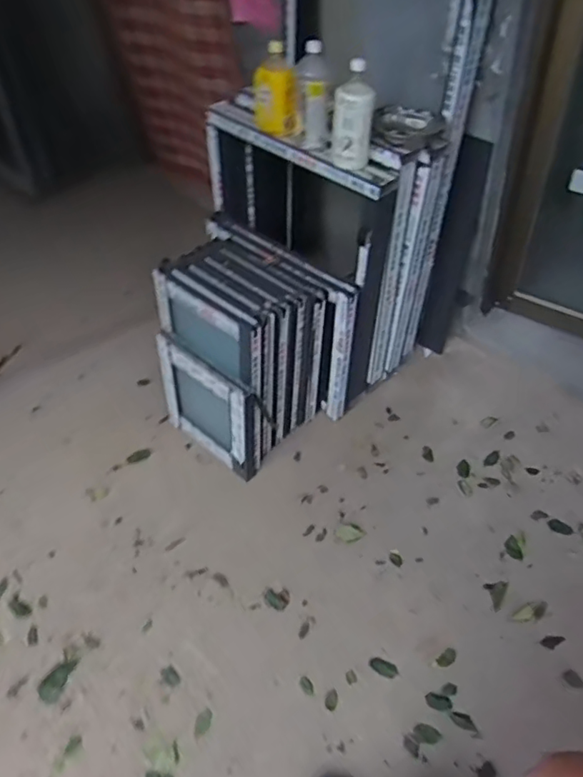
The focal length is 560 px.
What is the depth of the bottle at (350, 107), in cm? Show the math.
Endpoints: (358, 57), (349, 170)
Physical size ≈ 26.5 cm
Apparent size = √((358 - 349)² + (170 - 57)²) = 113 px
Depth = focal length · physical size / apparent size = 560 · 26.5 / 113 = 131.3 cm
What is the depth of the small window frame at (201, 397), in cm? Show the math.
Endpoints: (159, 333), (250, 478)
Physical size ≈ 51.1 cm
Apparent size = √((250 - 159)² + (478 - 333)²) = 171 px
Depth = focal length · physical size / apparent size = 560 · 51.1 / 171 = 167.3 cm
